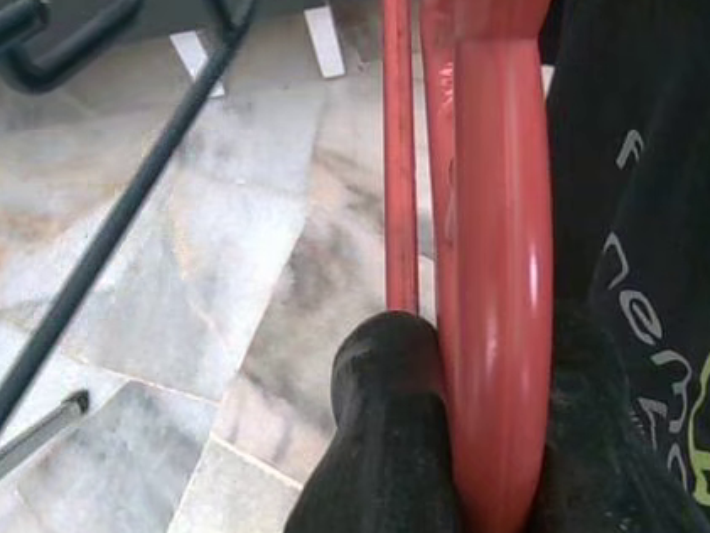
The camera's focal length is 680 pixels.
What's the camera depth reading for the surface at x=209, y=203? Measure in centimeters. 103.8 cm.
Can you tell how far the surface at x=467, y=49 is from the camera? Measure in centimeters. 6.4 cm.
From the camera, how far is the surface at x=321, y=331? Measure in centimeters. 92.3 cm.
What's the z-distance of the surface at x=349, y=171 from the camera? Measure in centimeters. 102.3 cm.
